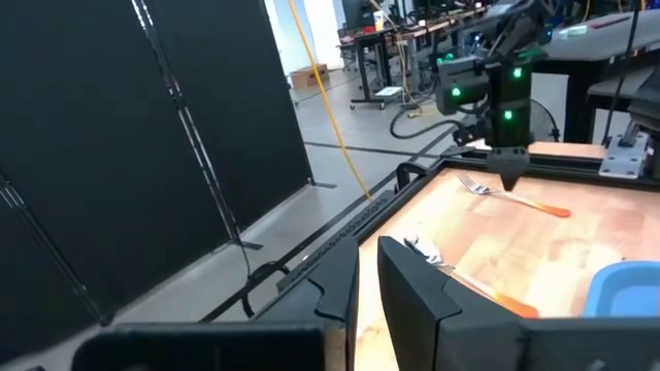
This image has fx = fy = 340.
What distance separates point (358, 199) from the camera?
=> around 2.637 m
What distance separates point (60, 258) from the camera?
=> around 1.772 m
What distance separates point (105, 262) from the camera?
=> around 1.923 m
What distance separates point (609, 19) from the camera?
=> around 1.147 m
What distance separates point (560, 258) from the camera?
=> around 0.448 m
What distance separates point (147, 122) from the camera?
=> around 1.955 m
